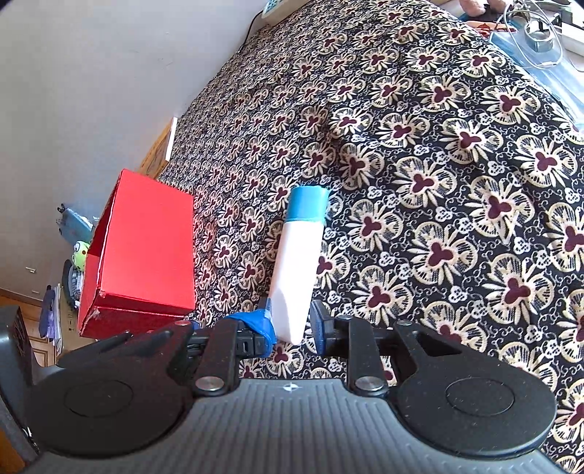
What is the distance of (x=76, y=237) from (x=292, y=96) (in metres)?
1.20

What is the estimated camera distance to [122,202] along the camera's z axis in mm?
353

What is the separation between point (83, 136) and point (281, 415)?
0.97 meters

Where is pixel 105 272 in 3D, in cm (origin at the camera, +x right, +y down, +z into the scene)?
(-24.0, 4.4, 29.0)

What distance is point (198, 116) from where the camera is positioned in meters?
0.58

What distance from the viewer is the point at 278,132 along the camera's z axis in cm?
34.0

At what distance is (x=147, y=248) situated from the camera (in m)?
0.36

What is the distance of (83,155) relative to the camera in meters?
0.70

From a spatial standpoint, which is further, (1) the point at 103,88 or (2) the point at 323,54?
(1) the point at 103,88

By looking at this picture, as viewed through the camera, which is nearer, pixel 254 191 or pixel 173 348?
pixel 173 348

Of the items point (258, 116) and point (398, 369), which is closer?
point (398, 369)

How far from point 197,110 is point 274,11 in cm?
31.5

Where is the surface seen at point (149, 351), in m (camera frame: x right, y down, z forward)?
(-0.044, 0.035, 0.070)

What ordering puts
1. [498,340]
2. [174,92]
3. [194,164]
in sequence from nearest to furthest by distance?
[498,340]
[194,164]
[174,92]

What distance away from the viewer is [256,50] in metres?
0.48

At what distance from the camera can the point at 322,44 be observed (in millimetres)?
332

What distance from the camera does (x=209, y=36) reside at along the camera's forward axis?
0.50 m

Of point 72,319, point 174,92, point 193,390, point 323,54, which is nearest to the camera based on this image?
point 193,390

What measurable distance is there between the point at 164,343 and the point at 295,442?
56 mm

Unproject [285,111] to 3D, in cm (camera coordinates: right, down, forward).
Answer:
(-0.8, -17.2, 34.1)

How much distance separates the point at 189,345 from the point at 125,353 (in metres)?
0.02

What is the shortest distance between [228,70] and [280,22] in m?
0.18

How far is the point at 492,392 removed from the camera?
4.2 cm
